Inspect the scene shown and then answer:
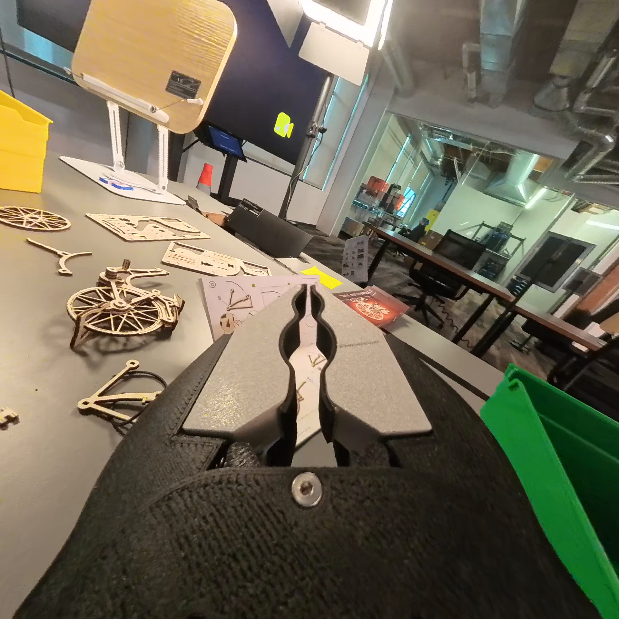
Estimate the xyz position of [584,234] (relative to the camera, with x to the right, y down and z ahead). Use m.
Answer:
(4.855, -1.321, 4.577)

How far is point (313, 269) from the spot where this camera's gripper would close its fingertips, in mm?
457

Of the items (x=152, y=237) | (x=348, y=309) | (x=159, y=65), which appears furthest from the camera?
(x=159, y=65)

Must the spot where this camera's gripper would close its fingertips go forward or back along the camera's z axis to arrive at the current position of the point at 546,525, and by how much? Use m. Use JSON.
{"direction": "back", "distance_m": 0.041}

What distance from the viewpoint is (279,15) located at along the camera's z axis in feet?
1.77

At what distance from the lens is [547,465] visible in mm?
129

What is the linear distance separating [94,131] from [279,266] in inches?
113.07

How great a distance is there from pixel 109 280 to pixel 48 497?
6.99 inches

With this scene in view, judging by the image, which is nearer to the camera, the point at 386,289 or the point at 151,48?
the point at 151,48

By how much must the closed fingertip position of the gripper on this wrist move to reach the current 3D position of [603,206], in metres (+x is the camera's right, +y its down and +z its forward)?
(4.966, -1.727, 4.236)

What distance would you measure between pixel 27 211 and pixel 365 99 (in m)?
5.91

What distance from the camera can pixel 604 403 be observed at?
140.4 centimetres

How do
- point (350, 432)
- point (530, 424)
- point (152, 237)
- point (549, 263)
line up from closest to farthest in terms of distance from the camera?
1. point (350, 432)
2. point (530, 424)
3. point (152, 237)
4. point (549, 263)

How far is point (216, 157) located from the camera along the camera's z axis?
2.84 m

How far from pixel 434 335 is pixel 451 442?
20.83 inches

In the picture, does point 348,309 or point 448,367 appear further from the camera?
point 448,367

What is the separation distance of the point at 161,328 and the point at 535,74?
5336 millimetres

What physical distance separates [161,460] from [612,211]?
22.491 feet

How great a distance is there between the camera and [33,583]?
0.10m

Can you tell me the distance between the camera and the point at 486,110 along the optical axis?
12.778ft

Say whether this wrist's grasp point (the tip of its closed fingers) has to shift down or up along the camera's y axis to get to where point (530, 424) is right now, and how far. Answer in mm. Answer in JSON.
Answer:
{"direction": "down", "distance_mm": 84}

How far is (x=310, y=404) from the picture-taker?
235 millimetres

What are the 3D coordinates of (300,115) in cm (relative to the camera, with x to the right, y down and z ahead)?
(-6.8, -147.6, 198.1)

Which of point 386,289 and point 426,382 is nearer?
point 426,382

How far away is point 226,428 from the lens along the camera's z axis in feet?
0.21

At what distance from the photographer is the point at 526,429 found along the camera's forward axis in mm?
160

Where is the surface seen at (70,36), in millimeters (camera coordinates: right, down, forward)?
(-941, -1074, 1022)
